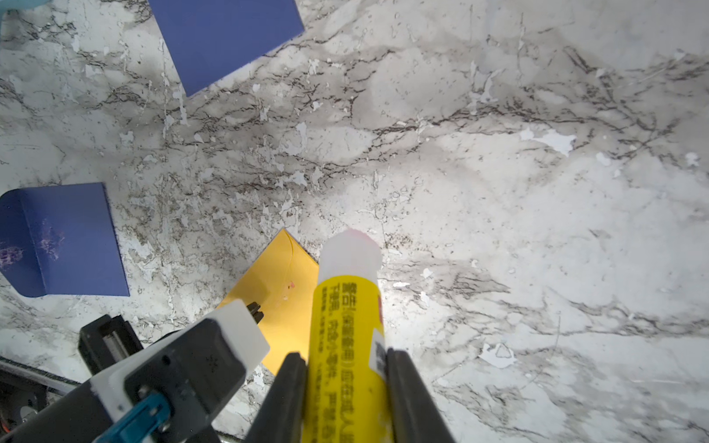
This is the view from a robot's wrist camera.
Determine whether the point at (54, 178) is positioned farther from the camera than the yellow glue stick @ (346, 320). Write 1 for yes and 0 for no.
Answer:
1
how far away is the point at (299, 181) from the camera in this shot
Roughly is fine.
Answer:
about 23 cm
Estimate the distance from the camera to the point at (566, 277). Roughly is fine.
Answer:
about 22 cm
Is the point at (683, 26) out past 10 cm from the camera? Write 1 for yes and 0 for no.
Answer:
1
